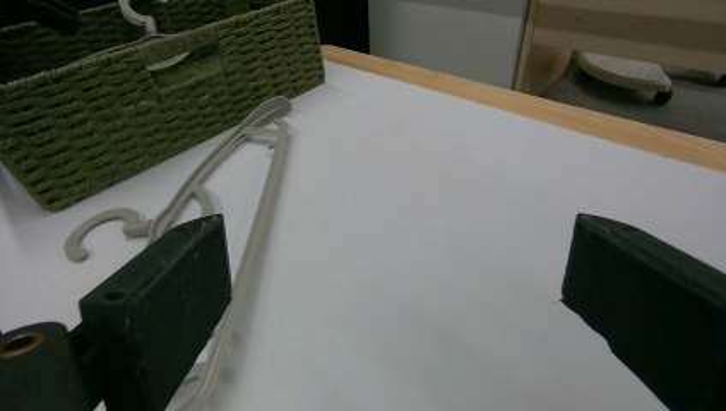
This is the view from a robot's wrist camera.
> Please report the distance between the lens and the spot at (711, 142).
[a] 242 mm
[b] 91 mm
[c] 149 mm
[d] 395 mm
[d]
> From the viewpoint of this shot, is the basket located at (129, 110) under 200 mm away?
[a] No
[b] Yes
[a]
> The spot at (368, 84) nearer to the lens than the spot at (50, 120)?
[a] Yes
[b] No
[b]
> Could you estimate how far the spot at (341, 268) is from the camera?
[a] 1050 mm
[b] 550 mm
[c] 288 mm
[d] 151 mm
[c]
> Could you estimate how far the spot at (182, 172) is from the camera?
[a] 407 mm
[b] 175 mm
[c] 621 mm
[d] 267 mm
[a]
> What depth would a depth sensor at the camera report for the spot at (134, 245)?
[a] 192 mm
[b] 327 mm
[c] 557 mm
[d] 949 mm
[b]
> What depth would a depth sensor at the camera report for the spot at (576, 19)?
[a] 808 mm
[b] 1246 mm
[b]
